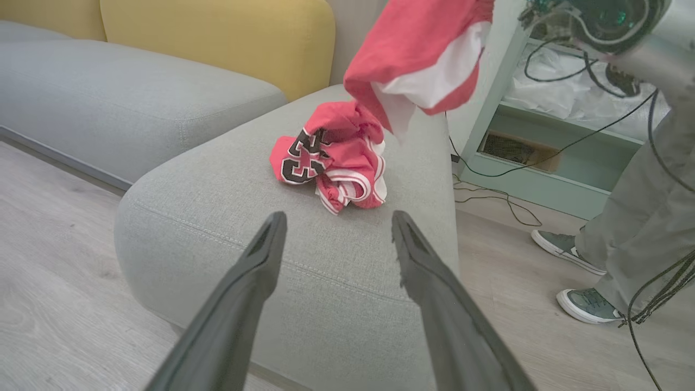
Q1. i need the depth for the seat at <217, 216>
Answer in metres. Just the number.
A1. 0.381

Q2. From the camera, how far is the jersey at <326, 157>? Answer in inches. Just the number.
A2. 14.9

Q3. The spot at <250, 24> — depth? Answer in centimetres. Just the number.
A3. 105.3

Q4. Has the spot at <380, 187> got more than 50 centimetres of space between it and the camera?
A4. no

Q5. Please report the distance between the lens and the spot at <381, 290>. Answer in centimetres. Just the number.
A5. 33.5

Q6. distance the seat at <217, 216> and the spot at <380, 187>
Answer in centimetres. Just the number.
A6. 24.6

